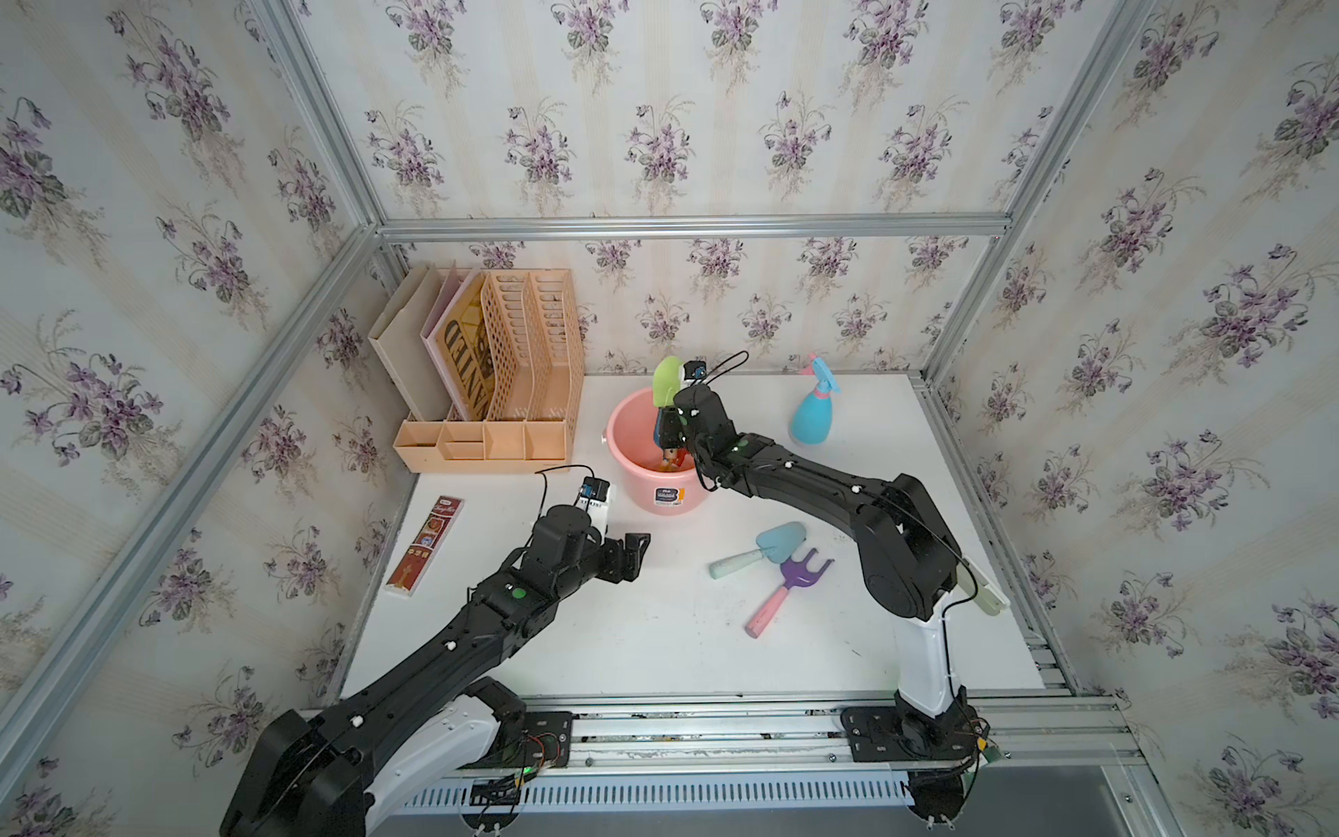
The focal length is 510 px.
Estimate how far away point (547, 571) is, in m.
0.61
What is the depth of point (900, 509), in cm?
52.4
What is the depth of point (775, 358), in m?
1.24
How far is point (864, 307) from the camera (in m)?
1.15
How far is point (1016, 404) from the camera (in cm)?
101.1
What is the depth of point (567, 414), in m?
1.15
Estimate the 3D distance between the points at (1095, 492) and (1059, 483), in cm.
7.1
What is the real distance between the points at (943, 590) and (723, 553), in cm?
42.9
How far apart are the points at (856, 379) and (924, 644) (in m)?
0.78
